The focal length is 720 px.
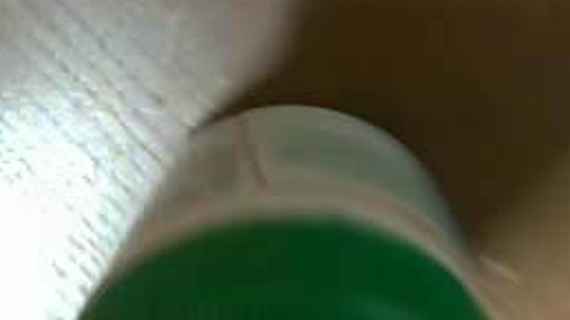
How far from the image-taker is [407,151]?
152 millimetres

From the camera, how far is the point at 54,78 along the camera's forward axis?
15.0 centimetres

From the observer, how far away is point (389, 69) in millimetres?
147

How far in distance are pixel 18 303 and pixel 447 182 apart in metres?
0.101

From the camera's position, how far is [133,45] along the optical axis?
14.7 cm

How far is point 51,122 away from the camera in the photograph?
0.502 feet

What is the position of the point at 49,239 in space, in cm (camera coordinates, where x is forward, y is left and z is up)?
(16.2, 5.2, -1.8)

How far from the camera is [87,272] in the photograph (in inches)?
6.49

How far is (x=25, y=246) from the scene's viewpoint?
0.163 metres

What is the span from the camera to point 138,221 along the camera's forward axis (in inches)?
6.28

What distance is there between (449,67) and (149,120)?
0.063 meters

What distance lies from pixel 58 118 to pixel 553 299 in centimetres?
11.8

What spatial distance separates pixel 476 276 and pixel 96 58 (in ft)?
0.314

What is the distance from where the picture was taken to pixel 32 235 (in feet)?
0.532

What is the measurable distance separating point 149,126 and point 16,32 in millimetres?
31

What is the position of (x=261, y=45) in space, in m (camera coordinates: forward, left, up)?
(0.146, 0.004, 0.023)

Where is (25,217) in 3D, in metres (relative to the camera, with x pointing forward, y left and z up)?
(0.161, 0.056, -0.013)
